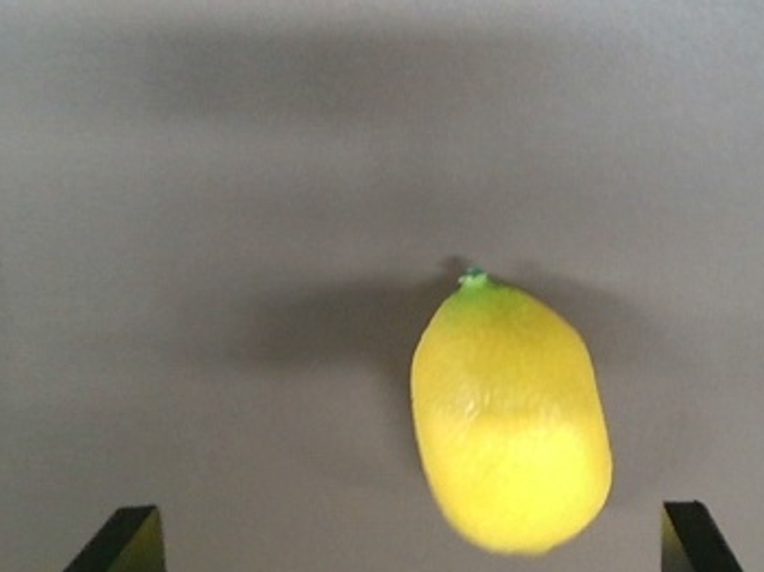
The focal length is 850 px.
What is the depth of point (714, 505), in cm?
31.0
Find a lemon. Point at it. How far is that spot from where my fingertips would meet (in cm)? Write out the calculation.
Where the fingertips would meet: at (414, 514), depth ≈ 16.4 cm
Lemon: at (511, 418), depth ≈ 24.2 cm
Forward = object depth − fingertip depth = 24.2 − 16.4 = 7.8 cm
Right of the fingertips ≈ 2.3 cm
Down from the fingertips ≈ 0.1 cm
Distance = √(forward² + right² + down²) = √(7.8² + 2.3² + 0.1²) = 8.1 cm
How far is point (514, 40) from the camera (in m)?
0.276
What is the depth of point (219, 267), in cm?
30.2
